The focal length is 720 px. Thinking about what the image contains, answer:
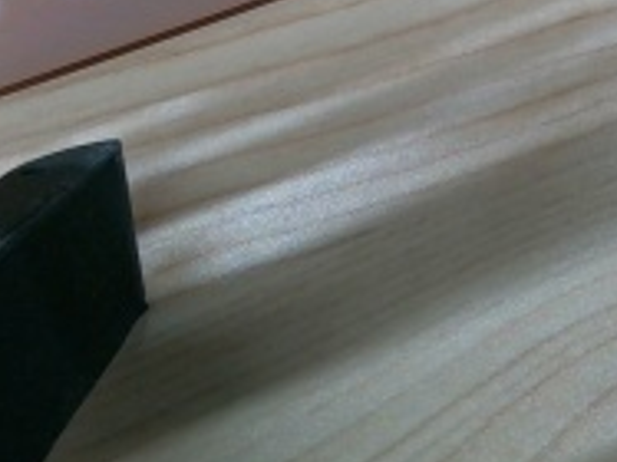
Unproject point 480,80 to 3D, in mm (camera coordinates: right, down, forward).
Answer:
(26, -23, 105)

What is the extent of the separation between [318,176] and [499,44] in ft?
0.12

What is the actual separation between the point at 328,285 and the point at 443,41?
0.138ft

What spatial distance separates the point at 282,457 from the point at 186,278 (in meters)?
0.03

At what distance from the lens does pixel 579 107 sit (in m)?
0.10

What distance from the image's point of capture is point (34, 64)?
0.11 m

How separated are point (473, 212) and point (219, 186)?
0.04 metres

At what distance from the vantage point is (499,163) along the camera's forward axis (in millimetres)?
101

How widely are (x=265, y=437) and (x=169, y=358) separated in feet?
0.05

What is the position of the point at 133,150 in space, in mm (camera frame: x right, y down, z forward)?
(-25, -12, 109)

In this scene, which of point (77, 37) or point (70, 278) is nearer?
point (70, 278)

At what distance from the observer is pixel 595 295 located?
0.304 ft

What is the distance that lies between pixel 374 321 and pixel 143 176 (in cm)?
4.0

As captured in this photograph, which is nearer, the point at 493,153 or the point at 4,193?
the point at 4,193

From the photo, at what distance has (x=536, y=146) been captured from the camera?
0.10 meters

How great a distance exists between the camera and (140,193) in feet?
0.35

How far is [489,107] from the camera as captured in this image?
103mm

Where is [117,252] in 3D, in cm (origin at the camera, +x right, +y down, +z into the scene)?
(-2.1, 0.2, 8.6)

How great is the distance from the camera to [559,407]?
8.9cm

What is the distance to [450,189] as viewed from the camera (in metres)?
0.10
